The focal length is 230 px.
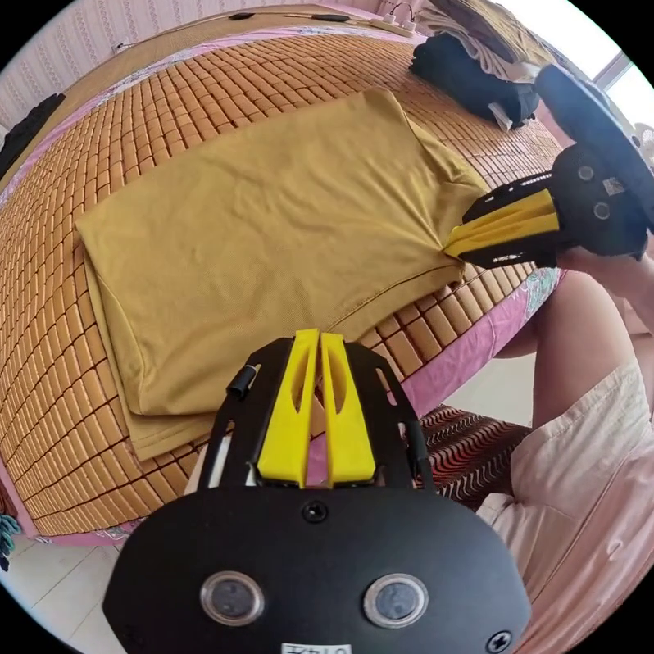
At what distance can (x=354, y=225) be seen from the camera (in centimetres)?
21.6

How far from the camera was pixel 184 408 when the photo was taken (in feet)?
0.56

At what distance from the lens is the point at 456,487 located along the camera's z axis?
295 millimetres

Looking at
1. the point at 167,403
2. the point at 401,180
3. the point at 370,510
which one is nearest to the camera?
the point at 370,510

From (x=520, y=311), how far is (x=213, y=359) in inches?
14.71

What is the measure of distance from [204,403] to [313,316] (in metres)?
0.12

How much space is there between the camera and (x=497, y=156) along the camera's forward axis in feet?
0.95

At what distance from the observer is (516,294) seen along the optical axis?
0.24m

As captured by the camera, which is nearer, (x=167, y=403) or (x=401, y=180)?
(x=167, y=403)

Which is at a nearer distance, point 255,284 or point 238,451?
point 238,451

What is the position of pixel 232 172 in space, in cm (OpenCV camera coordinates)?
(-10.5, -17.2, 21.1)

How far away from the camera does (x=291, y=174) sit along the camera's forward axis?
21.8 cm

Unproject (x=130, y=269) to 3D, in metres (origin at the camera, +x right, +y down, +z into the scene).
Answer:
(-0.199, -0.059, 0.179)

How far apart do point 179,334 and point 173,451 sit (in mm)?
107

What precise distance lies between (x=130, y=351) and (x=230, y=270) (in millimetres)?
124

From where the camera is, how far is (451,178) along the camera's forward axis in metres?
0.23

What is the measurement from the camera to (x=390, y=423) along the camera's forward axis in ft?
0.24

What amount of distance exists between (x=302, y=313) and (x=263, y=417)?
0.426 feet

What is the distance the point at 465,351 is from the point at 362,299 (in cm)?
12.7

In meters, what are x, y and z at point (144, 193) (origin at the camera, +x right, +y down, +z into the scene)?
(-0.214, -0.159, 0.194)

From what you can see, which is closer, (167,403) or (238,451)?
(238,451)

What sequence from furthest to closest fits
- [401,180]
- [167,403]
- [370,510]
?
[401,180] > [167,403] > [370,510]

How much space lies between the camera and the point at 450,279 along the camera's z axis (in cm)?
21.8
